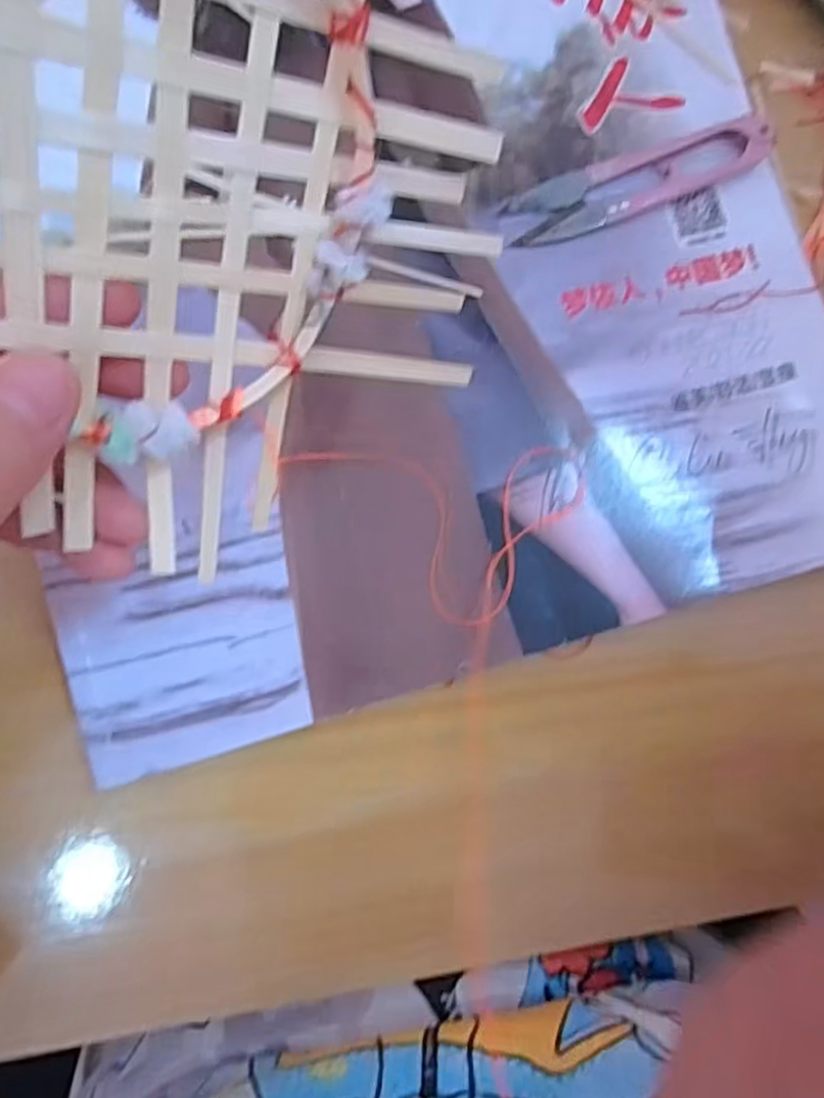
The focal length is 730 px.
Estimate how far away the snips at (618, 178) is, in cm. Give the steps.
Edge pixels: (505, 232), (771, 142)
Physical size ≈ 10.1 cm
Size in pixels = √((771 - 505)² + (232 - 142)²) = 281 px
Distance from the camera = focal length × physical size / size in pixels = 730 × 10.1 / 281 = 26.2 cm
